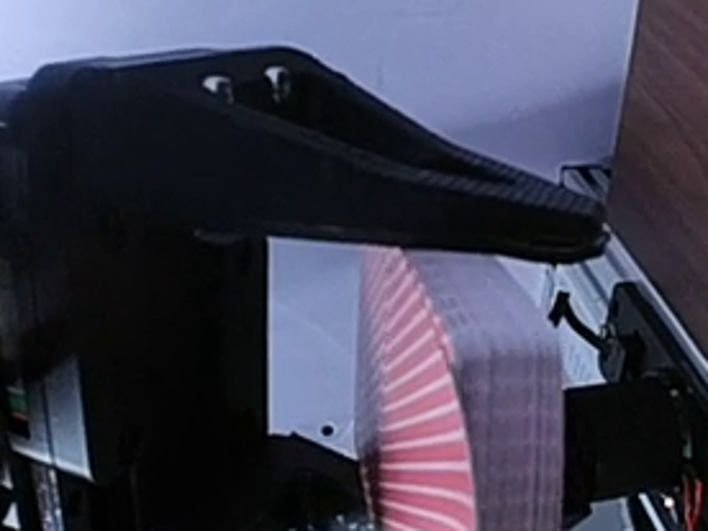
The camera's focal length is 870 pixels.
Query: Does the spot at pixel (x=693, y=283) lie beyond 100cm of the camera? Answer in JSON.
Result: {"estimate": false}
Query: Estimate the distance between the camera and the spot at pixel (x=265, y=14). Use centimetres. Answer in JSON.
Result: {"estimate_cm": 51.5}
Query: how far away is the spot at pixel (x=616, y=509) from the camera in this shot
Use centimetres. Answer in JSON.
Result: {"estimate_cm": 54.3}
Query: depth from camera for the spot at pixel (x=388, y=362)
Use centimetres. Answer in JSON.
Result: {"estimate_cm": 13.6}
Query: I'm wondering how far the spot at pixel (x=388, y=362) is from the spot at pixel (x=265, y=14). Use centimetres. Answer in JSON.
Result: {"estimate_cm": 41.9}
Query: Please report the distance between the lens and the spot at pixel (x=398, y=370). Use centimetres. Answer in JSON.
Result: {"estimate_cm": 12.7}
